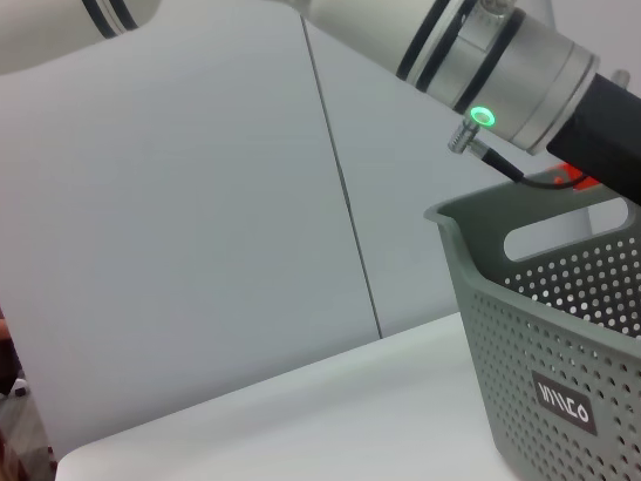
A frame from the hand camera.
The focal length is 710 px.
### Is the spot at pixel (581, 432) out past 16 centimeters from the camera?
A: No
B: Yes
B

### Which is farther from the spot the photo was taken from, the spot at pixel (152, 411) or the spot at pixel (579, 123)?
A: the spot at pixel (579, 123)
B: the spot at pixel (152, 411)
B

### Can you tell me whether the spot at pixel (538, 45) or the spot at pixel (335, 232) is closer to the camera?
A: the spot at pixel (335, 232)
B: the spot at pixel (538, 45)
B

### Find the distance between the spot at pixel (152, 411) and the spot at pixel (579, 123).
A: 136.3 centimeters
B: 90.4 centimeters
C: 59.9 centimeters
C

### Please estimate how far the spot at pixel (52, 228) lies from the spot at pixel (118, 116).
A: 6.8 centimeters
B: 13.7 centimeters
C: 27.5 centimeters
B

